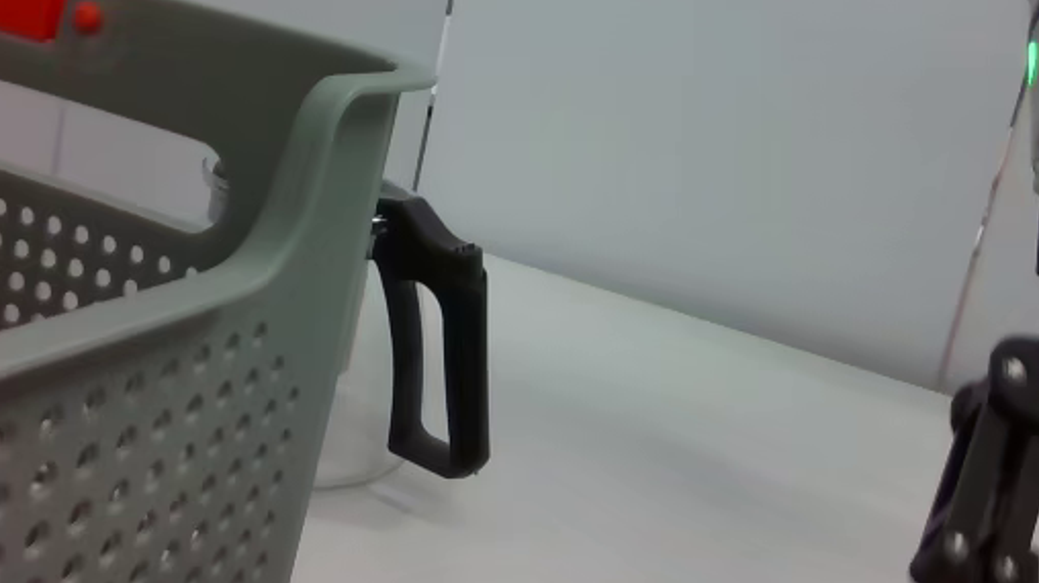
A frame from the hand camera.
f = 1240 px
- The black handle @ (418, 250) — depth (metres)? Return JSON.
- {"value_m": 0.471}
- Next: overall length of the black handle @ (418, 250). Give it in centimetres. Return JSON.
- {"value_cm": 10.6}
